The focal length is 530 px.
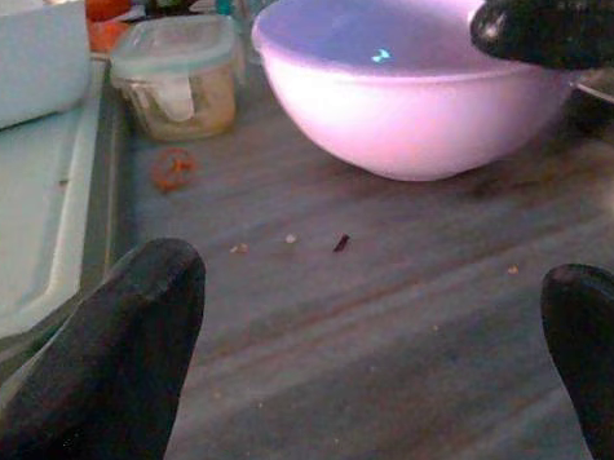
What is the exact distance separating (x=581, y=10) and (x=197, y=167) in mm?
184

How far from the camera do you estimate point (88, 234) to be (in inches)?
7.22

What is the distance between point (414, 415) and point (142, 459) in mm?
84

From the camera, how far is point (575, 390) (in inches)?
3.35

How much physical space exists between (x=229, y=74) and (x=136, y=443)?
24.1 centimetres

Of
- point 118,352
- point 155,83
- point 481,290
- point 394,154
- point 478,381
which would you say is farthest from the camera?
point 155,83

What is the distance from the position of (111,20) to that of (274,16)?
37.2cm

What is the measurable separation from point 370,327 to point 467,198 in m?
0.086

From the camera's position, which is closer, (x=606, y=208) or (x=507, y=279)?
(x=507, y=279)

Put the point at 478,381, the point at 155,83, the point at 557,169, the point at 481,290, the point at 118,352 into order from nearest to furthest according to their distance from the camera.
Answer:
1. the point at 118,352
2. the point at 478,381
3. the point at 481,290
4. the point at 557,169
5. the point at 155,83

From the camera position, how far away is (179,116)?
27.6cm

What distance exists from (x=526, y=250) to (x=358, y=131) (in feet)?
0.252

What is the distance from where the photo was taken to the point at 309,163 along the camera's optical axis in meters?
0.259

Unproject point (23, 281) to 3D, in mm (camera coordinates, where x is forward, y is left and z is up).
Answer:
(165, 88, -16)

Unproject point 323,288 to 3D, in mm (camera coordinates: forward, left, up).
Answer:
(182, -6, -21)

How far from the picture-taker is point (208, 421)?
0.142m

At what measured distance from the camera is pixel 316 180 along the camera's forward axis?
0.803ft

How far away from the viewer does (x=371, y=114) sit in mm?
185

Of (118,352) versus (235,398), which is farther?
(235,398)

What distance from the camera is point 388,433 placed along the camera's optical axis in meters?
0.134

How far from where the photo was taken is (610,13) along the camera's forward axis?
0.135 meters

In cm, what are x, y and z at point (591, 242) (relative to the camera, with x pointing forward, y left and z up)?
(19.0, -10.7, -0.5)

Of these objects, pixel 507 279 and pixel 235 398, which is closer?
pixel 235 398
